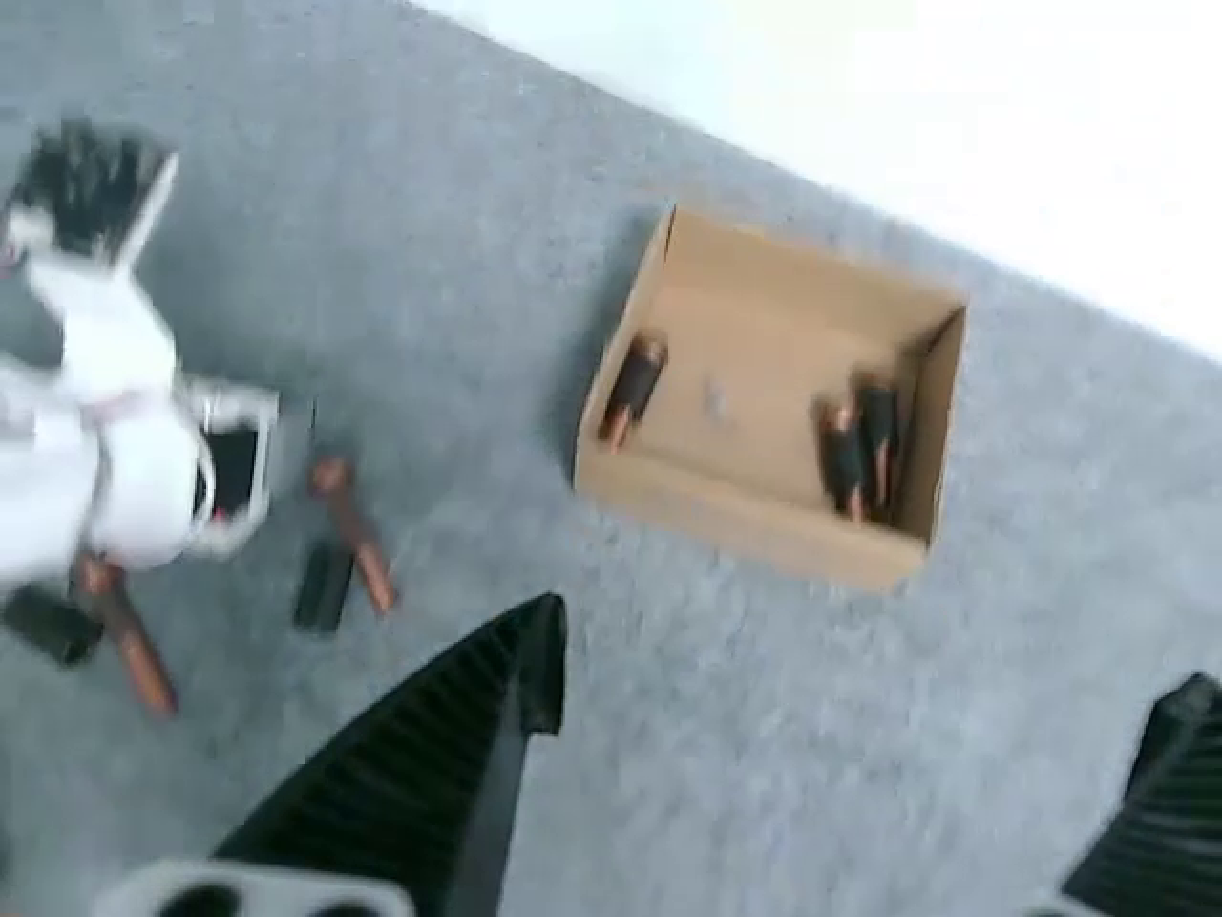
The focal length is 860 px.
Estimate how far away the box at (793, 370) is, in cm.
42.9
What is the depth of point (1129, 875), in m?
0.079
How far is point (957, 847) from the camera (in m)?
0.348
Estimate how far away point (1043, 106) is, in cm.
42.7
